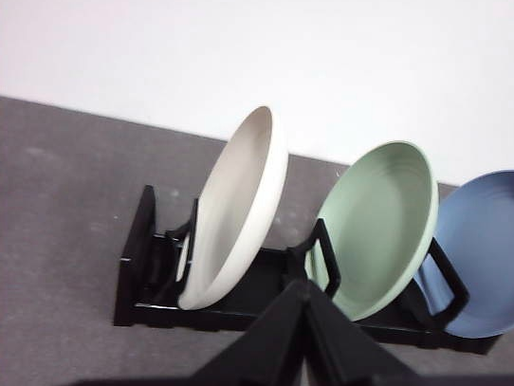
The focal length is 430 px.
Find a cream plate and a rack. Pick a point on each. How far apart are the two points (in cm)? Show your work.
Cream plate: at (233, 211), depth ≈ 42.3 cm
Rack: at (143, 282), depth ≈ 41.8 cm
Difference in the image plane ≈ 11.0 cm
Depth difference = 42.3 - 41.8 = 0.5 cm
Distance = √(difference in the image plane² + depth difference²) = √(11.0² + 0.5²) = 11.0 cm
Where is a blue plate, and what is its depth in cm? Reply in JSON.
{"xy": [504, 249], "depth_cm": 49.1}
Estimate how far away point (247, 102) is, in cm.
73.7
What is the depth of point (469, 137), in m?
0.829
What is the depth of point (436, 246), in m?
0.523
